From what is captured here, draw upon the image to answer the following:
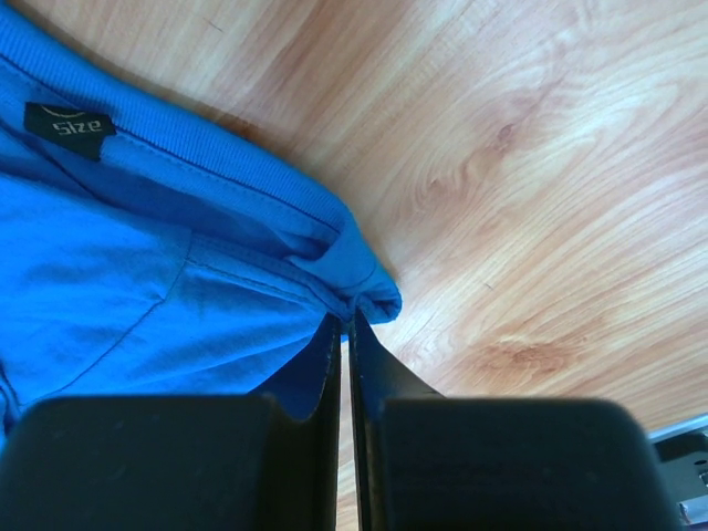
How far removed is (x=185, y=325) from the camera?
0.153 metres

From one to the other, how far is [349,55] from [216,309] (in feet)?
0.303

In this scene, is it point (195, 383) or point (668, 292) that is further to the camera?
point (195, 383)

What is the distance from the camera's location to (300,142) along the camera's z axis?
0.365 feet

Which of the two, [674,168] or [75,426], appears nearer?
[75,426]

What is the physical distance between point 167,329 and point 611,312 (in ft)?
0.540

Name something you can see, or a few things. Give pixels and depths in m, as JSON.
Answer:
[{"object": "blue t-shirt", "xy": [133, 253], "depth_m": 0.133}]

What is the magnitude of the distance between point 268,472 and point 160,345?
0.141 m

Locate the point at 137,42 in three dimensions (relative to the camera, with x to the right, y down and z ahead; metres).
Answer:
(-0.047, -0.049, 0.094)

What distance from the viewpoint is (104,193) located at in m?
0.122

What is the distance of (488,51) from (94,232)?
0.392ft

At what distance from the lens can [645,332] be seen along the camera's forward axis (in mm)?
168

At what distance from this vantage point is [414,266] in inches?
5.59

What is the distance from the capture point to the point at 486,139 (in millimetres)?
111

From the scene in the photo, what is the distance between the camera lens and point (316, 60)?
0.098 meters

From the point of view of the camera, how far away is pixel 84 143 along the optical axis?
0.106 m

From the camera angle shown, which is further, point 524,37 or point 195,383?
point 195,383

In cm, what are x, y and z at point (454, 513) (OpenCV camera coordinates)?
(0.7, 1.7, 2.9)
